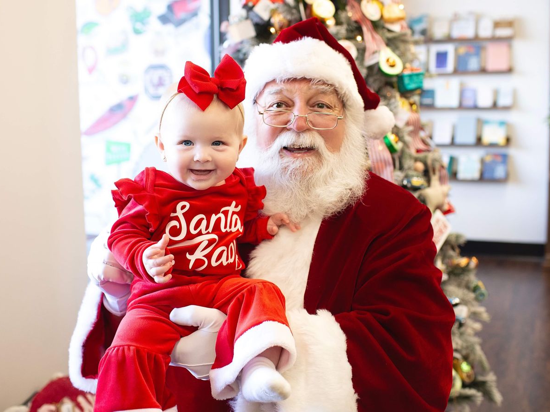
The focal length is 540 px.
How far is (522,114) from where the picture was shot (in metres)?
6.66

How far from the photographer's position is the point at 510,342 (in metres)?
4.31

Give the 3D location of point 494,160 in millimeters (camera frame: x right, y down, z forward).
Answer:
(2734, -563, 6775)

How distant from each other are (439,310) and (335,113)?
0.68 m

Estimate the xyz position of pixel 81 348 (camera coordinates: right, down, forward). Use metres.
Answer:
(-0.57, 0.42, 1.60)

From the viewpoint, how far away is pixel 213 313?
129 centimetres

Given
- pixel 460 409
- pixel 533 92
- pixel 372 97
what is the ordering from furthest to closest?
pixel 533 92, pixel 460 409, pixel 372 97

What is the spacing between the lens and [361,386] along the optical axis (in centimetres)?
140

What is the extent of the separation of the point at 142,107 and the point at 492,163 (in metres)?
4.87

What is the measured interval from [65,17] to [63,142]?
1.62 feet

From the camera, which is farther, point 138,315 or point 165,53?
point 165,53

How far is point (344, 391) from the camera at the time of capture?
1370 mm

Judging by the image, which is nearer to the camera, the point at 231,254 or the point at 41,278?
the point at 231,254

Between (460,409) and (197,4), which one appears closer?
(460,409)

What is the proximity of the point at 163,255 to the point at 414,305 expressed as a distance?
718mm

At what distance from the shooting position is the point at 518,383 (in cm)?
358

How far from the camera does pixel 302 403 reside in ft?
4.43

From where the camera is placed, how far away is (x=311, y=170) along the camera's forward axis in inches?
66.1

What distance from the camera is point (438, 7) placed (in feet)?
22.4

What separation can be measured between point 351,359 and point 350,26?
1.81m

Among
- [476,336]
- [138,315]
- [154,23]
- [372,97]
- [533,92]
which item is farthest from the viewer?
[533,92]

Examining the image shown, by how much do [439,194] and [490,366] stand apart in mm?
1750

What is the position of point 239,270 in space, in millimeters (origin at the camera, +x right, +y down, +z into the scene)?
(-94, 173, 1458)
